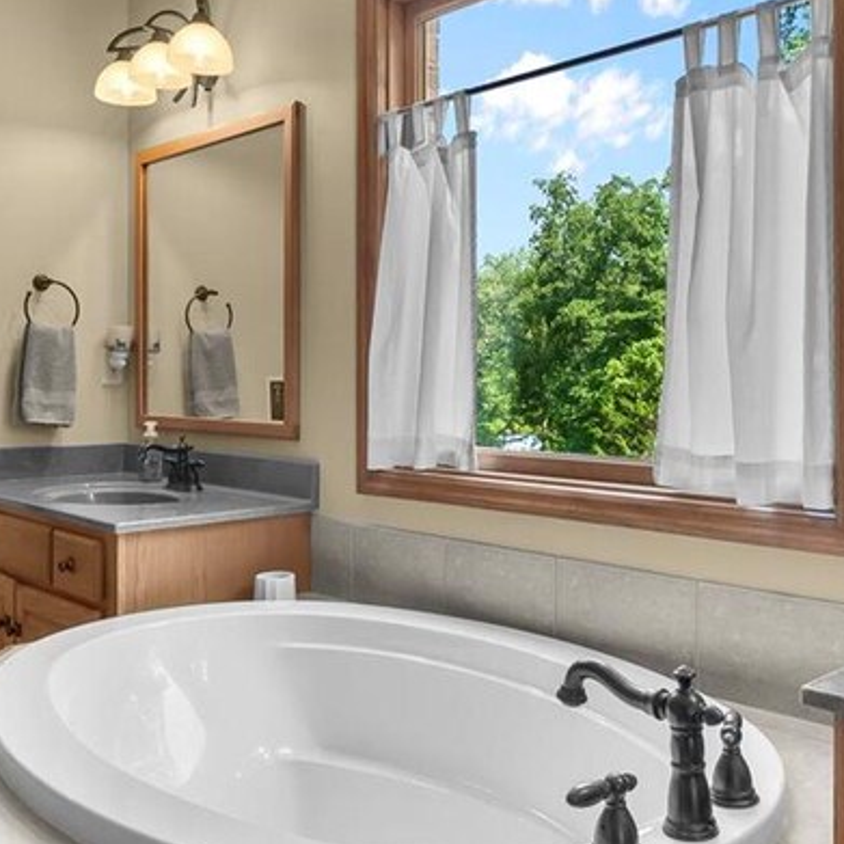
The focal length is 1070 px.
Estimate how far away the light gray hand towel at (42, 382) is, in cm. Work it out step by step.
Edge pixels: (49, 324), (45, 429)
True size ≈ 33.0 cm
Apparent size = √((49 − 45)² + (429 − 324)²) = 105 px
Distance = focal length × true size ÷ apparent size = 1070 × 33.0 ÷ 105 = 336.3 cm
